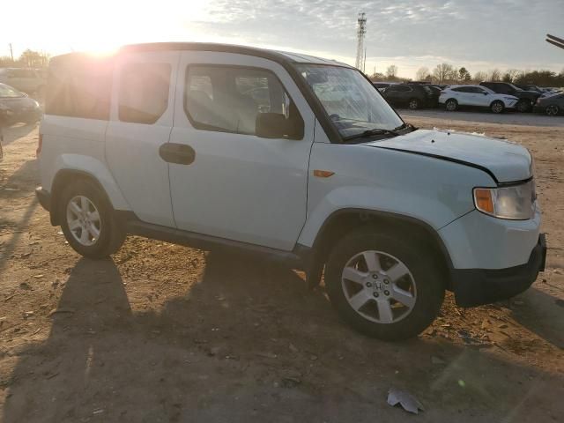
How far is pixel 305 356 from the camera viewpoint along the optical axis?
3.17 m

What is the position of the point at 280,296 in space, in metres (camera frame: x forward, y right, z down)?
(4.05, -0.01, 0.74)

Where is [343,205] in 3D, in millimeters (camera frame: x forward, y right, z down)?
(3135, 414, -39)

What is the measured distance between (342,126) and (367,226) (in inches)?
29.8

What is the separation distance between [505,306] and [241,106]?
2.78 m

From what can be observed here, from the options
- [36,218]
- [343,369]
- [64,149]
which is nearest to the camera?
[343,369]

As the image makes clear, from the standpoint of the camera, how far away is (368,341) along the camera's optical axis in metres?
3.37

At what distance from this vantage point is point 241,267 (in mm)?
4641

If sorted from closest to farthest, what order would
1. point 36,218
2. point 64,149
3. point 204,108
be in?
point 204,108, point 64,149, point 36,218

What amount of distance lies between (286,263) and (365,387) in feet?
3.43

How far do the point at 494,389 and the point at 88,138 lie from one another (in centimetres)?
385

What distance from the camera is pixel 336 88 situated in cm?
376

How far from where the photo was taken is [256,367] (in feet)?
9.94

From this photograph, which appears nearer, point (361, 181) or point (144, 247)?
point (361, 181)

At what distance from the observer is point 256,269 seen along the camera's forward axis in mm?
4605

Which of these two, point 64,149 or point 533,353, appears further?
point 64,149

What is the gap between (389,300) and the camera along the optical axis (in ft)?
10.7

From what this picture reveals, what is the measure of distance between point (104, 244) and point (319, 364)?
2539 millimetres

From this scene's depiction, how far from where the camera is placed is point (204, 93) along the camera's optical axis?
379 cm

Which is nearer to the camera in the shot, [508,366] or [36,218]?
[508,366]

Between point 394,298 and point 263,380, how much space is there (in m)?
1.05

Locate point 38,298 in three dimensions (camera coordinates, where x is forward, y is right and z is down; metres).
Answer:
(3.93, -2.06, 0.73)

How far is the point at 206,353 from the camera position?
10.4ft
